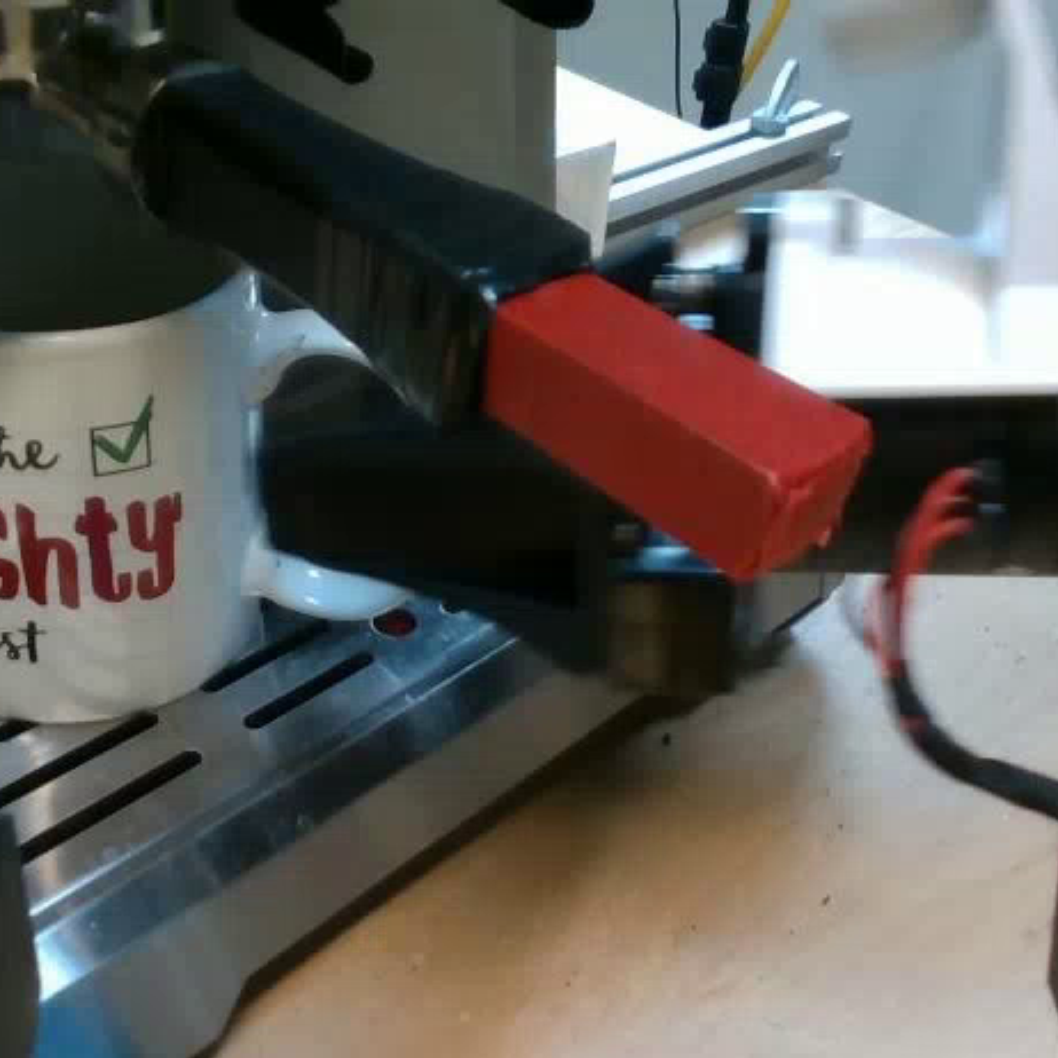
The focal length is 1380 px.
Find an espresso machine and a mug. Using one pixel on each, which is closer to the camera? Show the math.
Espresso machine: at (404, 117), depth ≈ 38.1 cm
Mug: at (19, 459), depth ≈ 25.3 cm
Depths: 25.3 < 38.1
Closer: mug
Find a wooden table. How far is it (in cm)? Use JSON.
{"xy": [729, 914], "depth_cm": 34.5}
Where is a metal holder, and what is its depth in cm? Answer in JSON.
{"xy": [454, 298], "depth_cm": 17.5}
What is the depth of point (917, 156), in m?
1.392
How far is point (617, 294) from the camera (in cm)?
18.0
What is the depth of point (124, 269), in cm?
28.2
